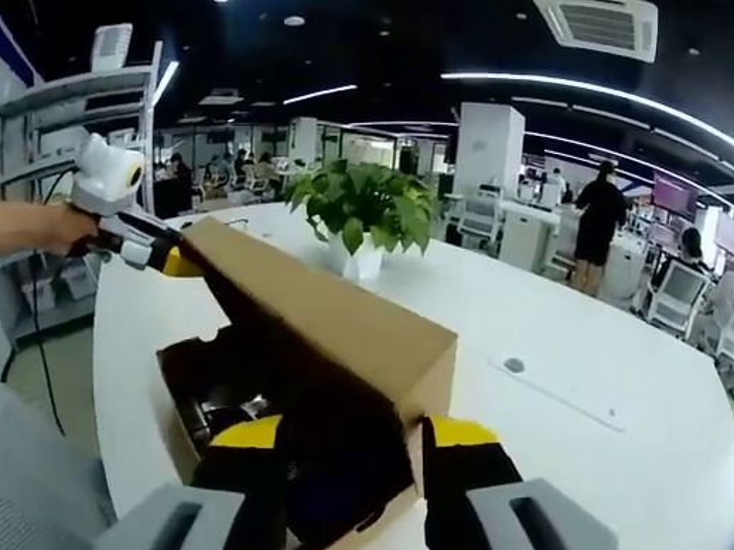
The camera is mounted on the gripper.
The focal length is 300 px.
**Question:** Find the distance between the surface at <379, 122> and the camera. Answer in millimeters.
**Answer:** The depth is 5898 millimeters.

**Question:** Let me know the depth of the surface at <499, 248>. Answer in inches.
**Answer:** The depth is 120.6 inches.

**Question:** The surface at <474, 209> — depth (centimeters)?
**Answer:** About 318.7 centimeters.

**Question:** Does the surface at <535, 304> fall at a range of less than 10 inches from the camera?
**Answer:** No

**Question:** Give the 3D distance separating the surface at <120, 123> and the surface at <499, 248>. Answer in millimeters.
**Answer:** Somewhere around 4847 millimeters.

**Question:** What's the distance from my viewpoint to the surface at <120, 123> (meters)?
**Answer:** About 2.402 meters from the camera.

